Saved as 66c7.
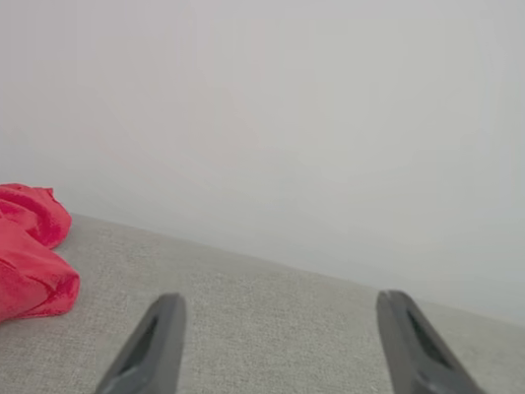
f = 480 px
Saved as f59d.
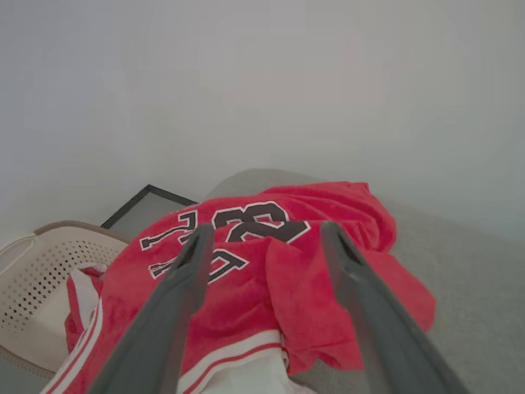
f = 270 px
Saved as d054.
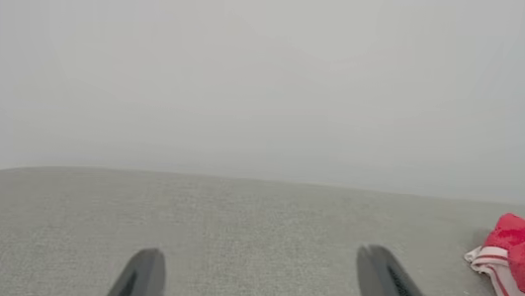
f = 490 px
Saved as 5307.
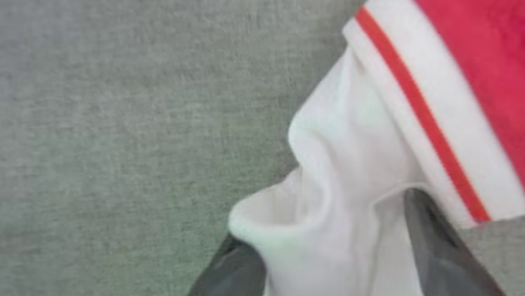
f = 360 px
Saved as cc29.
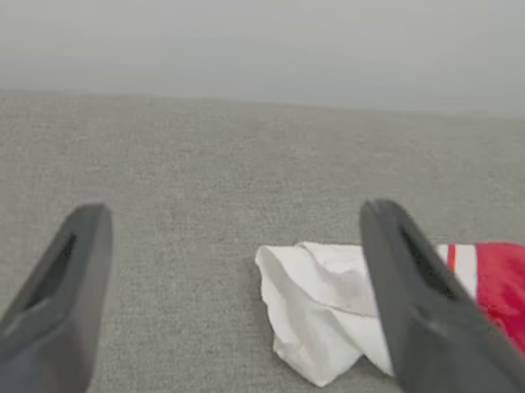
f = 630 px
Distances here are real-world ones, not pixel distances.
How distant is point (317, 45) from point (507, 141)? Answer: roughly 20.9 centimetres
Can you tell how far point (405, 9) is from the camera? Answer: roughly 59.2 centimetres
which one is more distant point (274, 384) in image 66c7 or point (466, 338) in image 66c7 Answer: point (466, 338) in image 66c7
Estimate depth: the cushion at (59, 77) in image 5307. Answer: roughly 12.3 centimetres
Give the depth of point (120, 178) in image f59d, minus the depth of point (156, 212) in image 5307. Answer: 56.3 centimetres
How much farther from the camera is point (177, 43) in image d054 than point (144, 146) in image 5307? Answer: 45.7 centimetres
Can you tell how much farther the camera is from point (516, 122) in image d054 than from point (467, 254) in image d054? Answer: roughly 25.4 centimetres
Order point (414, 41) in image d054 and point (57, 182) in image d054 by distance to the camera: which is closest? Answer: point (57, 182) in image d054
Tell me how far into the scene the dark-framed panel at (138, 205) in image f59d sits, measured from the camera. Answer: roughly 78.9 centimetres
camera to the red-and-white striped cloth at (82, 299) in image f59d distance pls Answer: roughly 51.2 centimetres
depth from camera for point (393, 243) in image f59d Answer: roughly 30.5 centimetres
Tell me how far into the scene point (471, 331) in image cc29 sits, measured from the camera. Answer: roughly 7.6 centimetres
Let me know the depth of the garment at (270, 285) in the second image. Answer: roughly 20.0 centimetres
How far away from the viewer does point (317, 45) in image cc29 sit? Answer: roughly 59.6 centimetres
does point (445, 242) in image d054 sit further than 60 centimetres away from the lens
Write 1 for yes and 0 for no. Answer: 0
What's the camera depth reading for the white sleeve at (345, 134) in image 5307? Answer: roughly 9.0 centimetres
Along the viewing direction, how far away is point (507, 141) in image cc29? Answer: roughly 46.6 centimetres
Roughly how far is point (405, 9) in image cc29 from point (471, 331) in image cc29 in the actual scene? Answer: roughly 56.3 centimetres
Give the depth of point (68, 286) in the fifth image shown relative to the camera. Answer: roughly 8.6 centimetres
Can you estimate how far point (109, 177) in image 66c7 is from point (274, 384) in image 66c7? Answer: roughly 36.3 centimetres
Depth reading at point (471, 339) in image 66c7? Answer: roughly 41.0 centimetres
